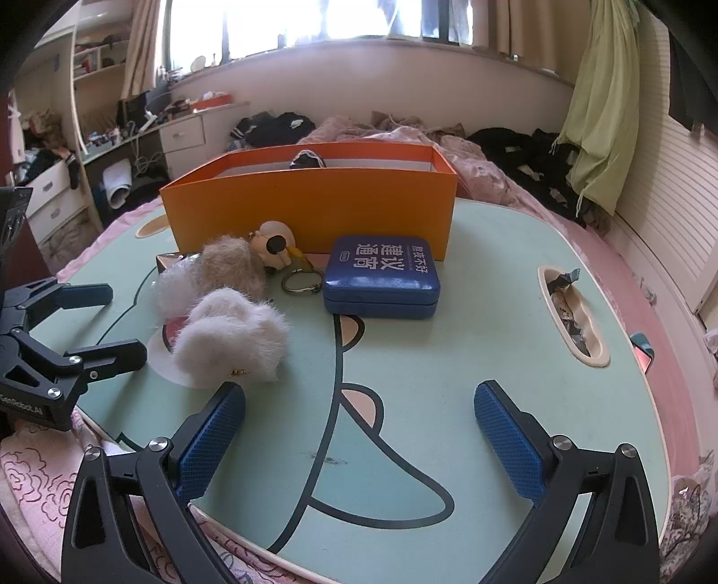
will need to grip the blue tin @ (382, 279), how wide is it
(Unit: centimeters)
about 6.4 centimetres
what is distance of the small doll keychain @ (274, 245) to the camera
(Unit: centimeters)
about 17.0 centimetres
How far off is the blue tin @ (382, 279) from whoever took this picture in centimeters?
about 14.8 centimetres
